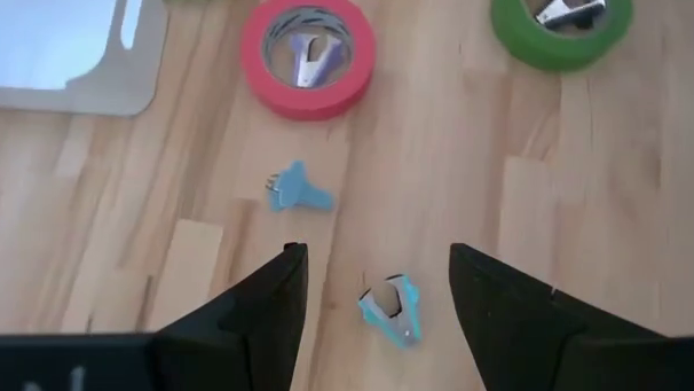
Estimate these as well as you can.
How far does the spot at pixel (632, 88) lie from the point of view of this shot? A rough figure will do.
The scene depth at the spot at pixel (632, 88) is 349 mm.
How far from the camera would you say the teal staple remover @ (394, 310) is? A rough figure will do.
The teal staple remover @ (394, 310) has a depth from the camera of 306 mm.
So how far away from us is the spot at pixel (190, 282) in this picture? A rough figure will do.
From the lens, the spot at pixel (190, 282) is about 308 mm away.
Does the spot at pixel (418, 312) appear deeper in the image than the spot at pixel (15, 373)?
Yes.
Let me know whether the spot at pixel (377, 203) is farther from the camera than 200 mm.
Yes.
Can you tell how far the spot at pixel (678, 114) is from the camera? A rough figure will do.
The z-distance from the camera to the spot at pixel (678, 114) is 344 mm.
